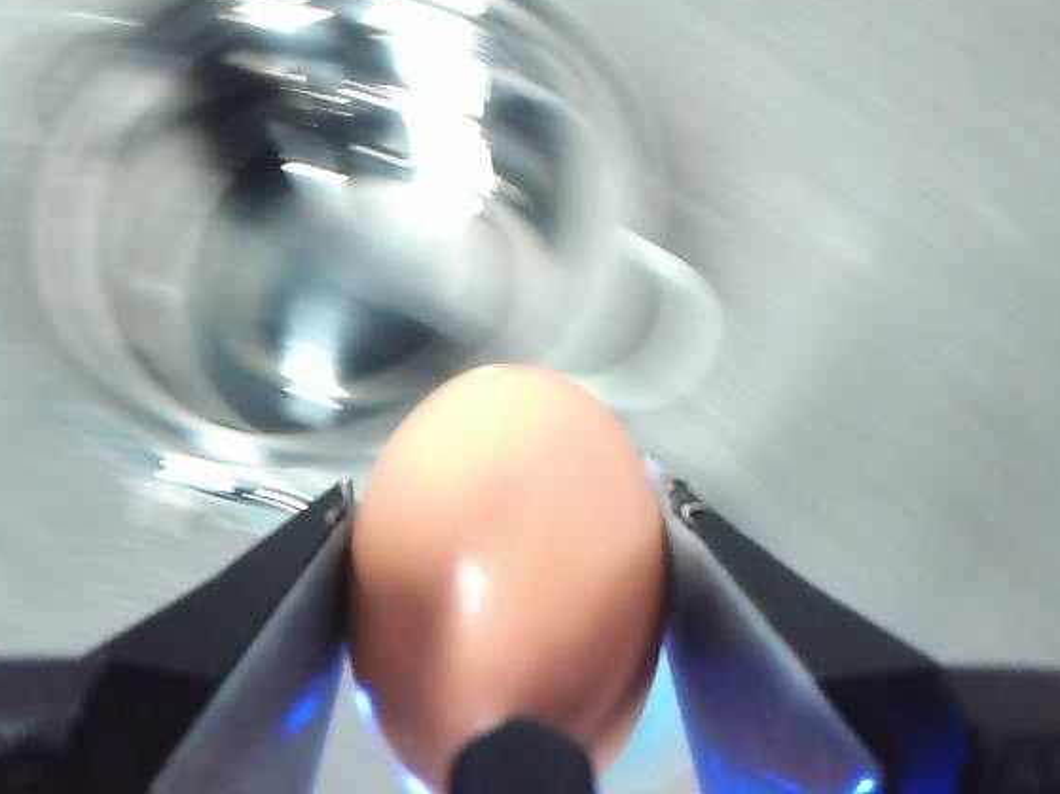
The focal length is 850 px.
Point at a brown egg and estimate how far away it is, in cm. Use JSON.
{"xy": [507, 594], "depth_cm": 9.3}
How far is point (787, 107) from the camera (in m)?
0.50
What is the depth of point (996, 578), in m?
0.42
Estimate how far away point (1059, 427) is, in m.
0.44
